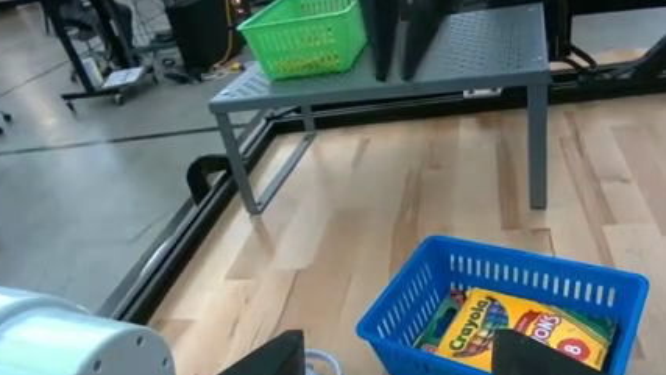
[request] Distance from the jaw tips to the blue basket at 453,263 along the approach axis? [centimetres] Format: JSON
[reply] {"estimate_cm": 26.2}
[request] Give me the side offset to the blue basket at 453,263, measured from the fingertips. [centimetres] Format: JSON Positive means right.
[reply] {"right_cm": 6.3}
